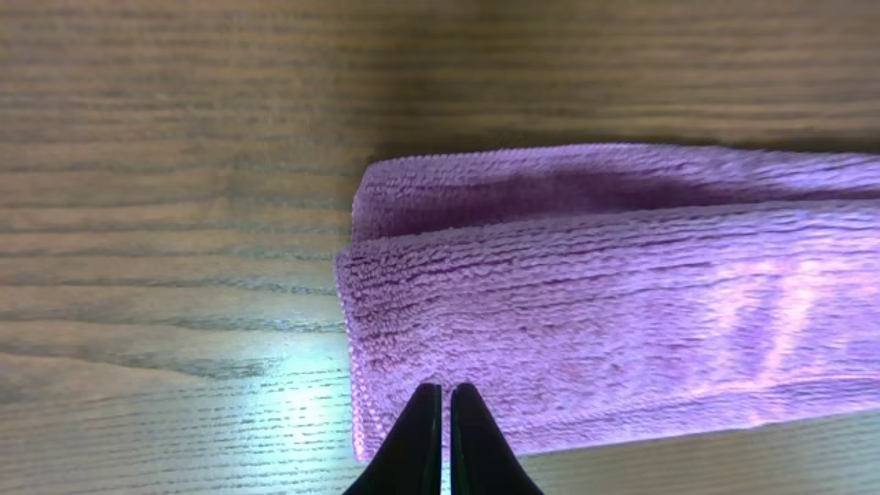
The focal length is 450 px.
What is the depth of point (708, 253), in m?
0.155
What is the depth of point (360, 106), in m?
0.166
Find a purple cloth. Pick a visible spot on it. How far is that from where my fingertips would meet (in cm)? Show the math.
Where the fingertips would meet: pixel (439, 406), depth ≈ 9.5 cm
Purple cloth: pixel (634, 282), depth ≈ 15.3 cm
Forward = object depth - fingertip depth = 15.3 - 9.5 = 5.8 cm
Right of the fingertips ≈ 6.7 cm
Down from the fingertips ≈ -2.2 cm
Total distance = √(forward² + right² + down²) = √(5.8² + 6.7² + (-2.2)²) = 9.1 cm
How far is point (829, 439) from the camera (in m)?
0.207
